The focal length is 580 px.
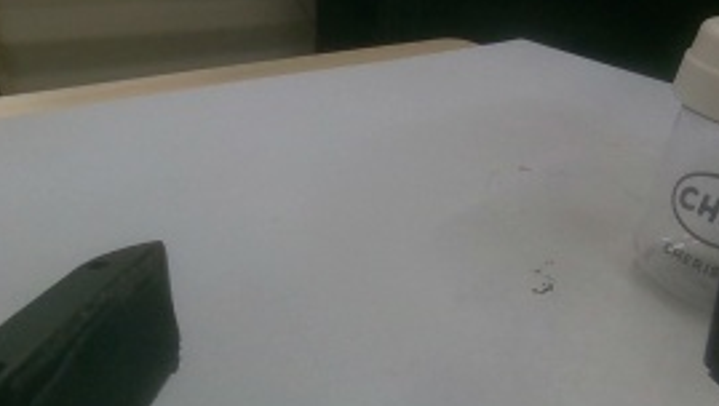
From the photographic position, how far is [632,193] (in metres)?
0.347

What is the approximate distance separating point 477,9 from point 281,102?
0.732m

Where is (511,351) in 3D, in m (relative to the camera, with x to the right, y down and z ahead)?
(0.057, 0.056, 0.213)

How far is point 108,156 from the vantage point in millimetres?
327

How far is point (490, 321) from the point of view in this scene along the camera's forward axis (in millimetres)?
228

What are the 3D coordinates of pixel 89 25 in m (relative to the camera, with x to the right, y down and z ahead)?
(-0.662, -0.436, 1.459)

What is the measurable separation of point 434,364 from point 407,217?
10.6 centimetres

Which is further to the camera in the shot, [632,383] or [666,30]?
[666,30]

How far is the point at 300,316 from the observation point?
0.723 feet

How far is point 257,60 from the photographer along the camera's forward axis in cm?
185.3

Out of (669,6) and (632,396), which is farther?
(669,6)

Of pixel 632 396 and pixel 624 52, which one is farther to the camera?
pixel 624 52

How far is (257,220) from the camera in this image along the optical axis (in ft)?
0.919

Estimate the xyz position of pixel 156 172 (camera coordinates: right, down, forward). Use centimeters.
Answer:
(-10.9, -1.6, 31.5)

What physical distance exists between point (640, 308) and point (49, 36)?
150.6cm

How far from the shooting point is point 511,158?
0.376 meters

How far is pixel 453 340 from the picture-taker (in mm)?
216

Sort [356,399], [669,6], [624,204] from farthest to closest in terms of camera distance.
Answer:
1. [669,6]
2. [624,204]
3. [356,399]

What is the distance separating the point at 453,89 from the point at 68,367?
46.3cm

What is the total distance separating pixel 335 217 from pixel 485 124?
0.612ft

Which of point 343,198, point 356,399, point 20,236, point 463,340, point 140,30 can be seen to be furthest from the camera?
point 140,30

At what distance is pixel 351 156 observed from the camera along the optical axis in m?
0.358

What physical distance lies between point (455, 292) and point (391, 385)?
0.208 ft
